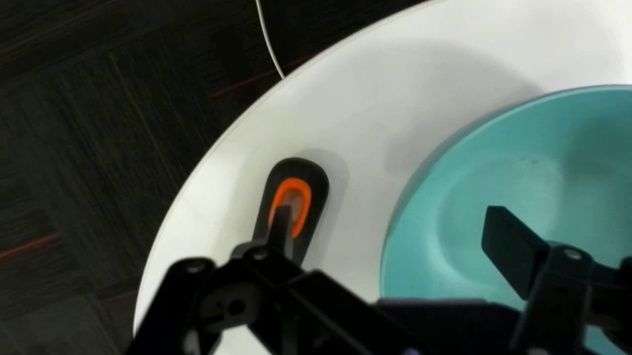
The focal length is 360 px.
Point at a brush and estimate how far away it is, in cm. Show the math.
Pixel: (316, 207)
Opposite edges: (262, 197), (319, 218)
Size in the image = √((319 - 262)² + (218 - 197)²) = 61 px
Real size ≈ 3.6 cm
Distance = focal length · real size / size in the image = 360 · 3.6 / 61 = 21.2 cm
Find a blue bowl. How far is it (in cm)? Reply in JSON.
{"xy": [503, 177], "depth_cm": 22.9}
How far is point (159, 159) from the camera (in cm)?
99.6
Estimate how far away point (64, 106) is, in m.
0.98
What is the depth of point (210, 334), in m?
0.11
